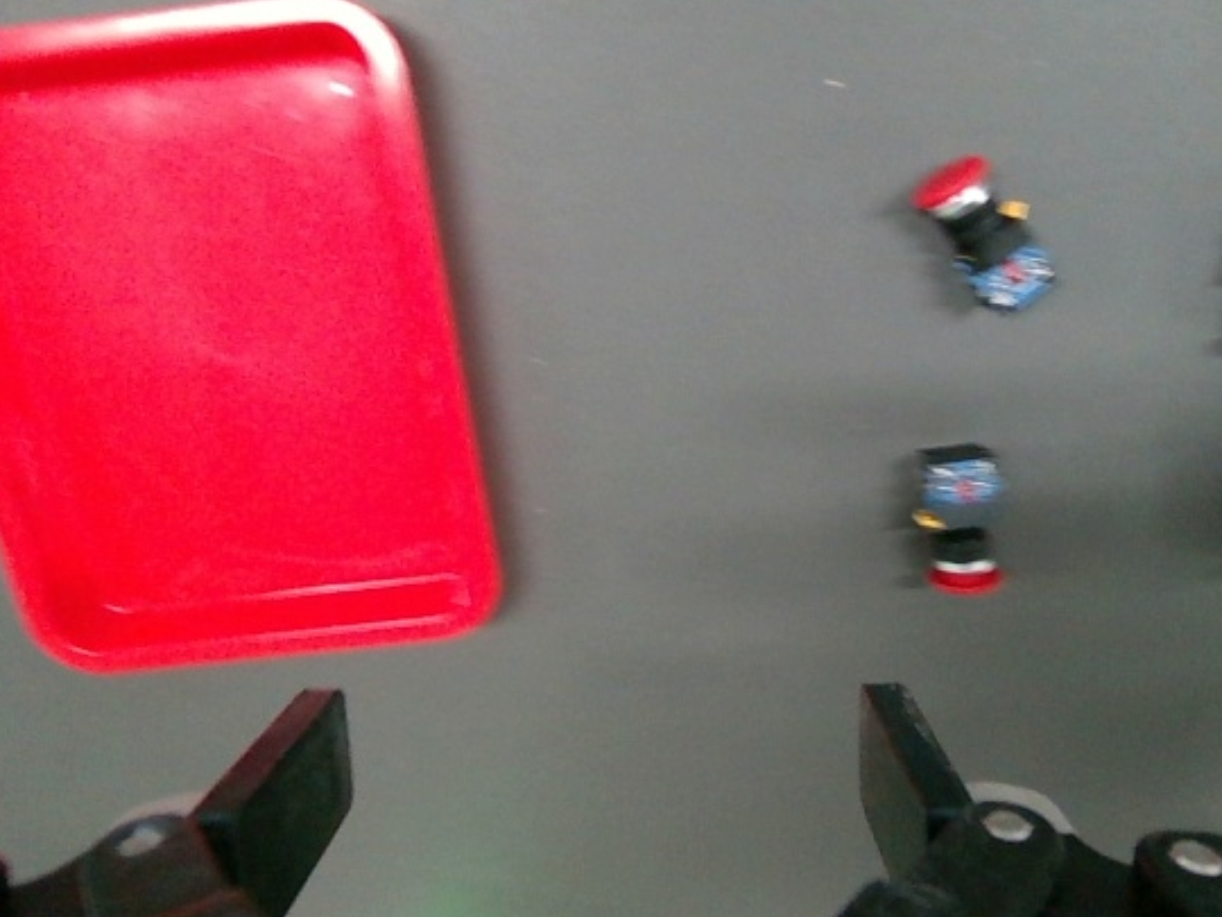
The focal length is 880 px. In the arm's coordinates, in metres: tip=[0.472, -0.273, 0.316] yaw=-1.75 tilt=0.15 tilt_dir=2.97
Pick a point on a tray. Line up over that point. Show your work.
Tray: pixel (184, 311)
Spot straight below the gripper: (642, 387)
Gap right in the image ≈ -0.243 m
Gap up in the image ≈ 0.047 m
Image right, in the arm's axes = (cos(yaw), sin(yaw)) = (cos(-1.75), sin(-1.75)) = (-0.178, -0.984)
Image up, in the arm's axes = (-sin(yaw), cos(yaw)) = (0.984, -0.178)
Move = gap right × image right + gap up × image up = -0.243 × (-0.178, -0.984) + 0.047 × (0.984, -0.178) = (0.090, 0.231) m
Target = tip + move = (0.472, -0.273) + (0.090, 0.231) = (0.562, -0.042) m
Length of the move = √(0.090² + 0.231²) = 0.248 m
Already lined up (within 0.02 m)? 0.248 ≥ 0.02, so no
